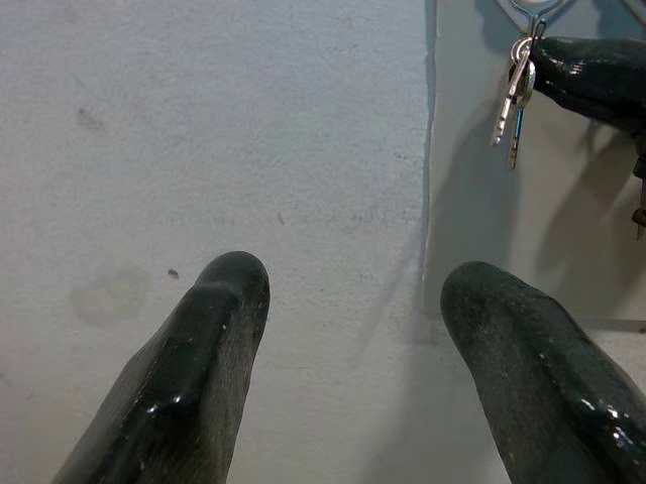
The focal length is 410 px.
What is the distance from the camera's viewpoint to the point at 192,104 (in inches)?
10.95

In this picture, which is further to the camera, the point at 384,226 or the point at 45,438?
the point at 45,438

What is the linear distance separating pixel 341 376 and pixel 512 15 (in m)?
0.269

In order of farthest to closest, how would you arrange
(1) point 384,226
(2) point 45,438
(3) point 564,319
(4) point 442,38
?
(2) point 45,438 → (1) point 384,226 → (4) point 442,38 → (3) point 564,319

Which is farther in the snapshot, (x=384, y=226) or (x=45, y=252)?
(x=45, y=252)

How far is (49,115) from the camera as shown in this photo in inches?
11.72

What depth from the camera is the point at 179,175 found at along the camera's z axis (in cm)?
29.7

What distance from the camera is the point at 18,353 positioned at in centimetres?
37.7

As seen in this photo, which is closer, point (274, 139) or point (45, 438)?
point (274, 139)

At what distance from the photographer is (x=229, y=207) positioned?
0.298 meters

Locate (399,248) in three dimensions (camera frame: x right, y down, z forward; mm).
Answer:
(51, 5, 288)

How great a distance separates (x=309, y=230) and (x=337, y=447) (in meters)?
0.191

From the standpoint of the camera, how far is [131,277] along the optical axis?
333 millimetres

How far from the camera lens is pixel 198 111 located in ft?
0.916

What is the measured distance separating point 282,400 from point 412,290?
14.6 centimetres

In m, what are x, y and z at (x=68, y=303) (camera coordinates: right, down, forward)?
(-0.219, 0.053, 0.351)

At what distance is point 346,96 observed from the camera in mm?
262

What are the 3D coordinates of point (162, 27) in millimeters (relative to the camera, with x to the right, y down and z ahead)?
(-106, -139, 267)

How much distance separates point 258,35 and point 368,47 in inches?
2.75

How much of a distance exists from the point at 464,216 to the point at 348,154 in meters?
0.087

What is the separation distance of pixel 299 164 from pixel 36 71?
0.197 m

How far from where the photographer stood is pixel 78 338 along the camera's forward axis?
361 mm

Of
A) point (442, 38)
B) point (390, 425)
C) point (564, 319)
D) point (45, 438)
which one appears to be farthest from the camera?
point (45, 438)
